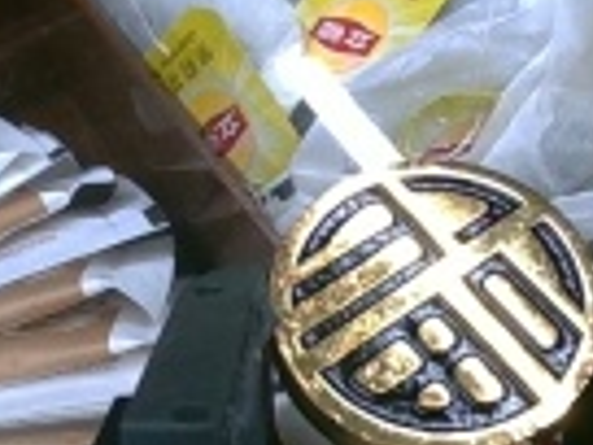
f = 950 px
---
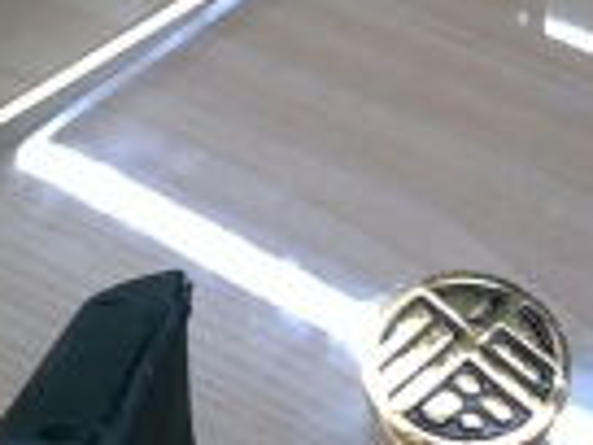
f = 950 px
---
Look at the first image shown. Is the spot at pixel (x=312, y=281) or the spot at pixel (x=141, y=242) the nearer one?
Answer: The spot at pixel (x=312, y=281).
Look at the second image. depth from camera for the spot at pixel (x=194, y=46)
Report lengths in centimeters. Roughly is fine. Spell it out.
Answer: Twenty-four centimetres.
